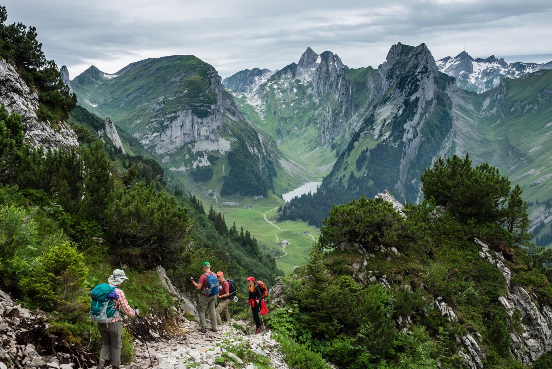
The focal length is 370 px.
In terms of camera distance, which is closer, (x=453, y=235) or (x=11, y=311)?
(x=11, y=311)

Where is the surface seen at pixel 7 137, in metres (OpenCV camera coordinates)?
(-19.03, -3.29, 26.34)

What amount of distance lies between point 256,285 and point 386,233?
1374 centimetres

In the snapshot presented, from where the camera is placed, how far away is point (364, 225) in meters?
29.2

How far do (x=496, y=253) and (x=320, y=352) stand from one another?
23731mm

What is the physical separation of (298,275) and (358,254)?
730 centimetres

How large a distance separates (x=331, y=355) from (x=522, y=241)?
3019cm

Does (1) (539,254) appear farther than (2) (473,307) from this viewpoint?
Yes

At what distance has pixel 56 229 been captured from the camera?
21282 millimetres

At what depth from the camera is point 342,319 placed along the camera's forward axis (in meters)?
20.6

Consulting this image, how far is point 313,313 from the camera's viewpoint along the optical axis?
20355 millimetres

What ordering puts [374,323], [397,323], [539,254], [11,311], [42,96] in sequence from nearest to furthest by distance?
[11,311]
[374,323]
[397,323]
[539,254]
[42,96]

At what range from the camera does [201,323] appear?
19.8 meters

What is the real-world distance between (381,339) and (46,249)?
16473mm

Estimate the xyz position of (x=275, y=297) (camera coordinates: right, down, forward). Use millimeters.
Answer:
(-34, 7557, 24844)

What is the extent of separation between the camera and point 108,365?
1266cm

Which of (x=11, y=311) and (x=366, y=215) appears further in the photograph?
(x=366, y=215)

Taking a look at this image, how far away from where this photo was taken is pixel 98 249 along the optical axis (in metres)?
22.3

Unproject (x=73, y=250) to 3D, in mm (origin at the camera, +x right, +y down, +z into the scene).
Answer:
(-7363, 2421, 13538)

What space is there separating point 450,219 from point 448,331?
592 inches

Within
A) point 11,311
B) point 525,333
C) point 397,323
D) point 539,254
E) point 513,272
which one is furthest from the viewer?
point 539,254

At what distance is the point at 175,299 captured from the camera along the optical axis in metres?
24.1

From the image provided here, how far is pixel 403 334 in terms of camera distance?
2132 cm
